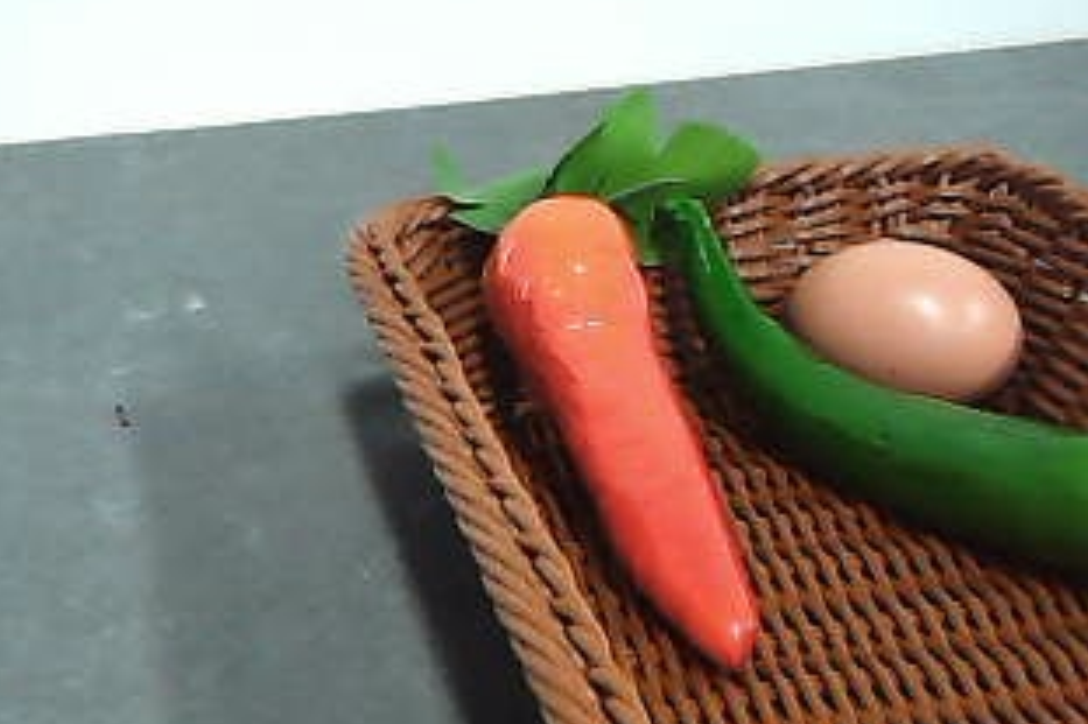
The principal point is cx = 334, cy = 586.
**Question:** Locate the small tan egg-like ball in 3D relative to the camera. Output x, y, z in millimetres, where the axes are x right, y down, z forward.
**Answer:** [149, -68, 408]

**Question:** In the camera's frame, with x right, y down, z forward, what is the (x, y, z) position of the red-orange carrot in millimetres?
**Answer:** [57, -71, 386]

